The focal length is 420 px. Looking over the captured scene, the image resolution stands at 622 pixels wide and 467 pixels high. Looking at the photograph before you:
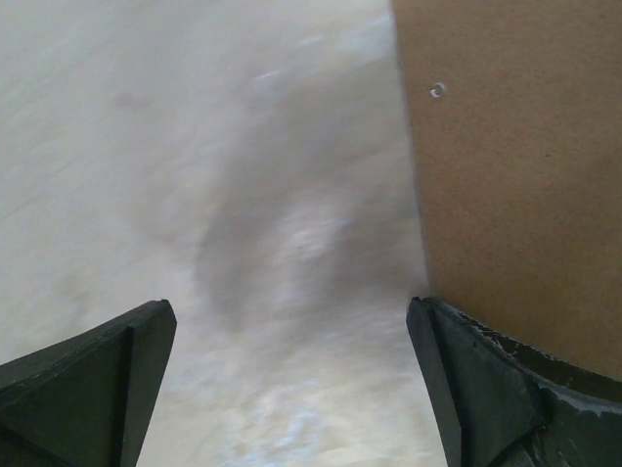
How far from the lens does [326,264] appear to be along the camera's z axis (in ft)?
0.505

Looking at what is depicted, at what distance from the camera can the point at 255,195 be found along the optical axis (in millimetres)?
151

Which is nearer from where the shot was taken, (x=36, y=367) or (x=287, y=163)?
(x=36, y=367)

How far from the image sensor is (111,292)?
0.593 ft

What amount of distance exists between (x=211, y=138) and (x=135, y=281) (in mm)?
71

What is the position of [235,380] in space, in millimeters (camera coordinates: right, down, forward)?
(-33, 63, 181)

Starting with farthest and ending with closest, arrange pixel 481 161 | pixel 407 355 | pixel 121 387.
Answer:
pixel 407 355 > pixel 481 161 > pixel 121 387

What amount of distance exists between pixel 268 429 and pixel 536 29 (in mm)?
180

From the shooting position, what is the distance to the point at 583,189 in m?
0.125

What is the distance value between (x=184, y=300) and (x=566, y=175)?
14.5 cm

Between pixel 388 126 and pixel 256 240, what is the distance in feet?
0.205

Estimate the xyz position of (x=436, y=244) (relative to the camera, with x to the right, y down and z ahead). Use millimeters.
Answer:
(43, 4, 142)

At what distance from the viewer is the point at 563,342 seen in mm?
142

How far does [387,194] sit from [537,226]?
48 millimetres

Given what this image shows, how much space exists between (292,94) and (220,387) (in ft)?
0.416

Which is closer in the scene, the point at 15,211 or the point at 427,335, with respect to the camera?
the point at 427,335

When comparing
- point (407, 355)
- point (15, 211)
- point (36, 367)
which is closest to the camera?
point (36, 367)

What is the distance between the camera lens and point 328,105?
0.135 metres

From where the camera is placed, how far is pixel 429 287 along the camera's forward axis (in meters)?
0.147

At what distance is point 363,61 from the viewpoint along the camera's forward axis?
0.129 m

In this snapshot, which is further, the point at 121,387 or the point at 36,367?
the point at 121,387

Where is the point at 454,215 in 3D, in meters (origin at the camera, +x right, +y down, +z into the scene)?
(0.047, -0.006, 0.137)

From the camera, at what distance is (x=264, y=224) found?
154 millimetres
